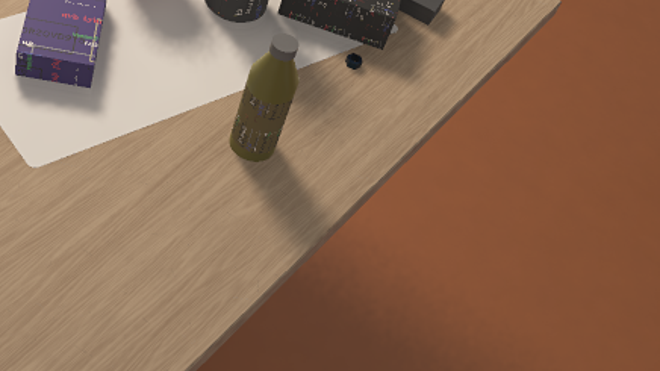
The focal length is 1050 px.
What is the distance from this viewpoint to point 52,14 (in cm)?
126.3

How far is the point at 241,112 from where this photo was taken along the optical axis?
1213 mm

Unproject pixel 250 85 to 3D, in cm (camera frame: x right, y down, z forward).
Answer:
(-8.9, -11.2, 117.9)

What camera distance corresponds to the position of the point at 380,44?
56.69 inches

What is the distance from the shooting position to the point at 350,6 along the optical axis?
140.5cm

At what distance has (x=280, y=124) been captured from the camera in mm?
1220

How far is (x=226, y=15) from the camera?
1388 mm

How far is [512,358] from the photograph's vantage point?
2.16 metres

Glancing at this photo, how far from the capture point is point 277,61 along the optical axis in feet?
3.78

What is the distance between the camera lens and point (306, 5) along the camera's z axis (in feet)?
4.65
